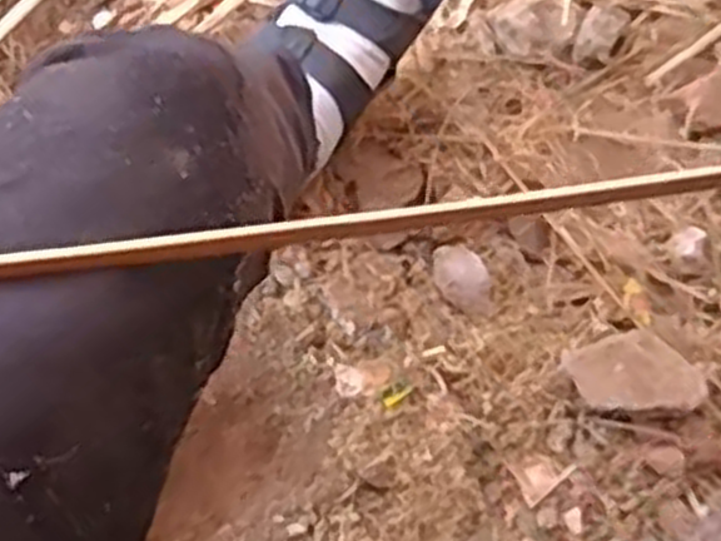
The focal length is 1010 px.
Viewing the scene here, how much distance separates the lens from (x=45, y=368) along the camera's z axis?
39.0cm

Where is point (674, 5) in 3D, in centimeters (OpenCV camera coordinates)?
(30.3, -25.6, 98.8)

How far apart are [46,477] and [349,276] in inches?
18.94

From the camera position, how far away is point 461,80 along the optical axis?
3.061 ft

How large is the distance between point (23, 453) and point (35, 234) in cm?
8.7

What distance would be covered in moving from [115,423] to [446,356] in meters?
0.458

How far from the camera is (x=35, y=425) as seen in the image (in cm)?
39.1

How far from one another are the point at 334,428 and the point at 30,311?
466 mm

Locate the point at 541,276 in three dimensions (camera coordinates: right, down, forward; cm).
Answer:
(15.6, 0.5, 87.6)

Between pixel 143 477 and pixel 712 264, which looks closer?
pixel 143 477

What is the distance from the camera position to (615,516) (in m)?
0.812

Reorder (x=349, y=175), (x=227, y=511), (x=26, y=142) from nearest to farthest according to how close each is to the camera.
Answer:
(x=26, y=142), (x=227, y=511), (x=349, y=175)

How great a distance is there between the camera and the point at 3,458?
0.389m

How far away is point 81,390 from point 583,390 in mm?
506

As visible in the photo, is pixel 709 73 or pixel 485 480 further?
pixel 709 73

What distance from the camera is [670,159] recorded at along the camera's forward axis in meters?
0.898

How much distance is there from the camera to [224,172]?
1.406ft

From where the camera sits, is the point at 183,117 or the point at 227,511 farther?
the point at 227,511

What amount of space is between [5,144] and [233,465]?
0.466 metres

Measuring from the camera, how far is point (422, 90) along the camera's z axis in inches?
35.55

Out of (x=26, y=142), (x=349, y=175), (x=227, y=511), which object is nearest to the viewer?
(x=26, y=142)

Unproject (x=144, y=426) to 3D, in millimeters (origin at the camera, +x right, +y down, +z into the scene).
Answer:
(-93, 67, 433)

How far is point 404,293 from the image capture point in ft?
2.820
